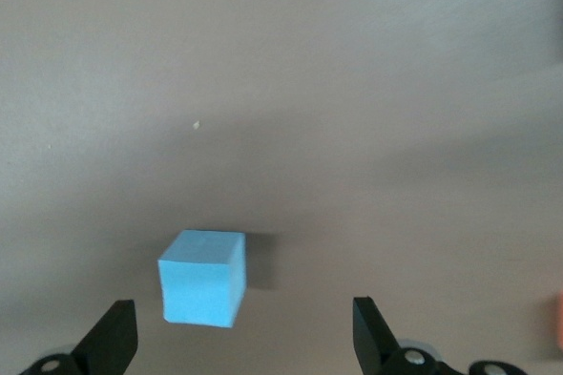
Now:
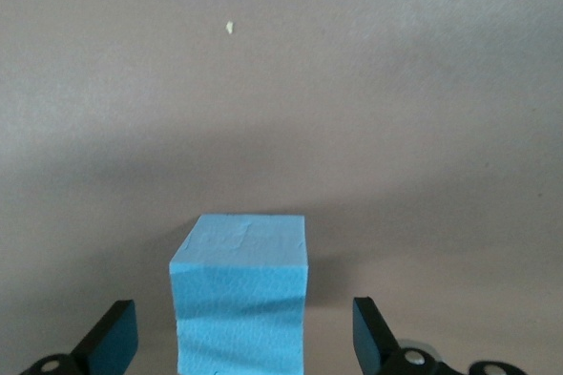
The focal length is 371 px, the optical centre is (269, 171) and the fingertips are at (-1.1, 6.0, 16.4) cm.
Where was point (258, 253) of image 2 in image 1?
[208, 256]
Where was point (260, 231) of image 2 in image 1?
[213, 242]
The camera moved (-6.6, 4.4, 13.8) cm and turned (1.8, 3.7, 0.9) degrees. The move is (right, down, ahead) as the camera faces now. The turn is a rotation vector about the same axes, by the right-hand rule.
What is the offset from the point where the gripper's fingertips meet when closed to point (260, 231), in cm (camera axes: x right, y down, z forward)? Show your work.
Same point in image 1: (213, 242)
Lens distortion: small
Corrected for the turn = (213, 242) rotated by (-1.8, -3.7, -0.9) degrees = (189, 256)
Shift in x = 189 - 260 = -71 px
Pixels from centre = 189 - 269 = -80 px
Depth = (focal length × move right - pixels from centre × move ahead) / shift = (371 × (-6.6) - (-80) × 13.8) / (-71) = (-2448.6 - (-1104)) / (-71) = -1344.6 / (-71) = 18.9 cm
Right of the camera = (x - centre x) × depth / focal length = (260 - 269) × 18.9 / 371 = -0.5 cm
Down from the camera = (y - centre y) × depth / focal length = (231 - 171) × 18.9 / 371 = 3.1 cm
Offset = (right, down, depth) - fingertips = (-0.5, 3.1, 18.9) - (-1.1, 6.0, 16.4) = (0.6, -2.9, 2.5) cm
Between the fingers? no
